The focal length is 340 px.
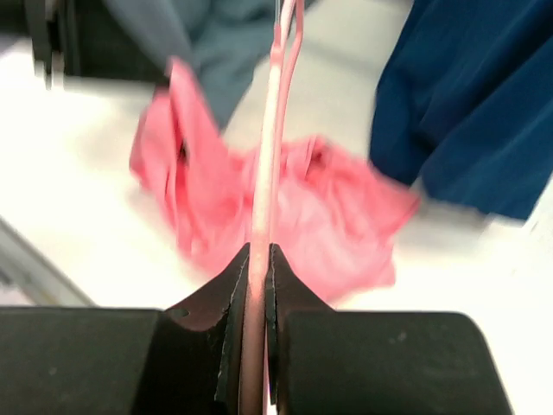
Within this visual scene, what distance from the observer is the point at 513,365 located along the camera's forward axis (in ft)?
1.08

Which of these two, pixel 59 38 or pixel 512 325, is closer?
pixel 59 38

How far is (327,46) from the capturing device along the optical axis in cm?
56.1

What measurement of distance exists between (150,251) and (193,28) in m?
0.37

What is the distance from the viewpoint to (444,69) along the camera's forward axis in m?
0.35

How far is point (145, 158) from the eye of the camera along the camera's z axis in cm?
31.8

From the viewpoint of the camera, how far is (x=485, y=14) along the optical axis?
283 mm

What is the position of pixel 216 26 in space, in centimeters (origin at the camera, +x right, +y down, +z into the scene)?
(-9.9, -30.6, 55.3)

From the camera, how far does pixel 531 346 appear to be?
335mm

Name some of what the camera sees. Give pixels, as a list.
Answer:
- hanger (269, 156)

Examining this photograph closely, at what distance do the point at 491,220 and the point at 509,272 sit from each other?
6.4cm

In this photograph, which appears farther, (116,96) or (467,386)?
(116,96)

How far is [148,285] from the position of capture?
396 millimetres

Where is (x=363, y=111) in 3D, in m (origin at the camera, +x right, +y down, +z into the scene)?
(0.125, -0.146, 0.490)

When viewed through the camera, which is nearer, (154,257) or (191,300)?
(191,300)

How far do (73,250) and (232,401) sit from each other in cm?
43.3

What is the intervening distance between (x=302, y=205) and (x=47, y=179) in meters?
0.38

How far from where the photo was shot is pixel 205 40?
0.52 metres
